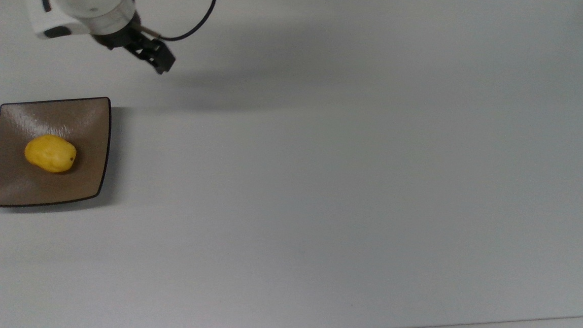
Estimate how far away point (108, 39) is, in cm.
62.6
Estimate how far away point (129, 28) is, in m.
0.633
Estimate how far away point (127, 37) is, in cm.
64.1
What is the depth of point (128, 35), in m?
0.641
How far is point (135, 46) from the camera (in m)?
0.675
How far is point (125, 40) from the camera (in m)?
0.644
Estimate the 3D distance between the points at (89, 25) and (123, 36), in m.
0.064
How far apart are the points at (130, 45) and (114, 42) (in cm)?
4.1
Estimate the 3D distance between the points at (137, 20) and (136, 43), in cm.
3.7
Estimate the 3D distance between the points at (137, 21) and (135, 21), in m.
0.006
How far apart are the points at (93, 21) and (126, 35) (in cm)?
7.4
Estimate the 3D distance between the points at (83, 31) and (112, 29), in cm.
3.5
